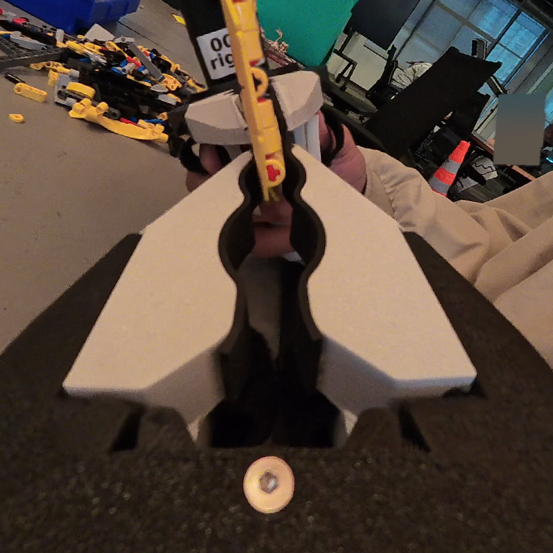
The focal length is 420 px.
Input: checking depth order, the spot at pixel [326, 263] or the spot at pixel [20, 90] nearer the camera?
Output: the spot at pixel [326, 263]
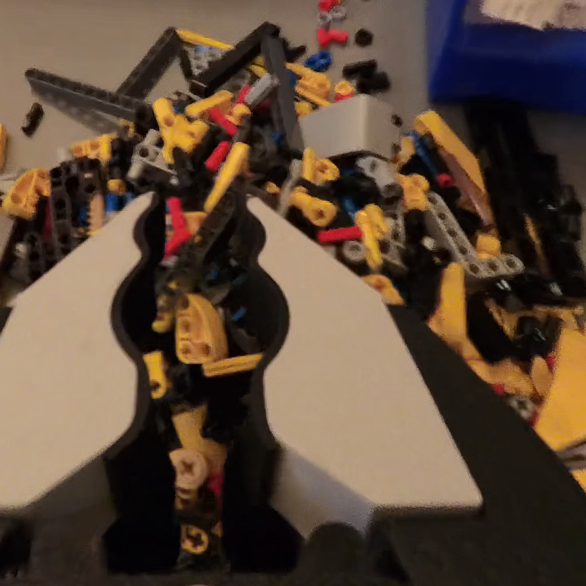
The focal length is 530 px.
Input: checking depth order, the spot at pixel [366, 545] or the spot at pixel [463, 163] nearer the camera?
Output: the spot at pixel [366, 545]
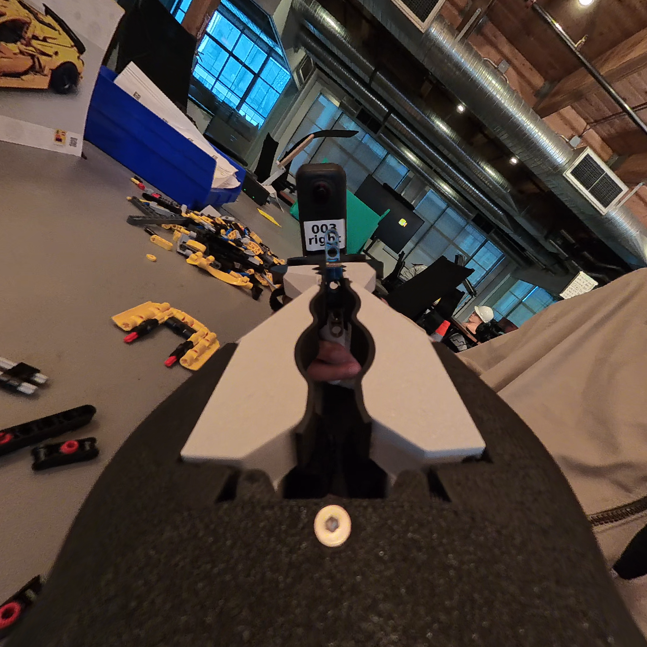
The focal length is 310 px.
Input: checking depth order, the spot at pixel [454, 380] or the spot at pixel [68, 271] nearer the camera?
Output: the spot at pixel [454, 380]
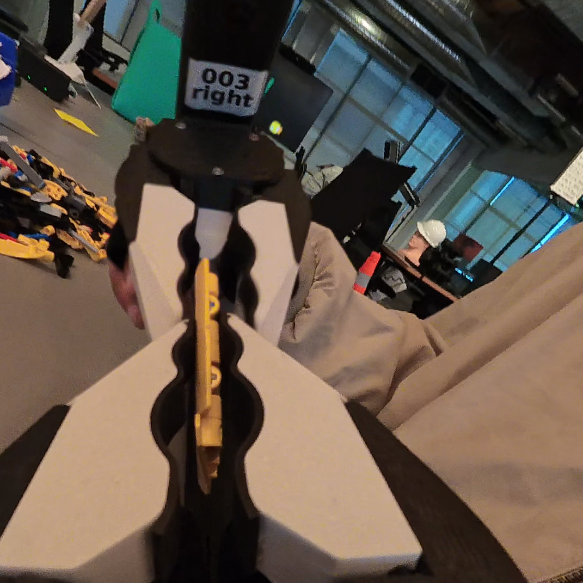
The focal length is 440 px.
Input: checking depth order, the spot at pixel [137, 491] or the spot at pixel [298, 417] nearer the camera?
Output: the spot at pixel [137, 491]
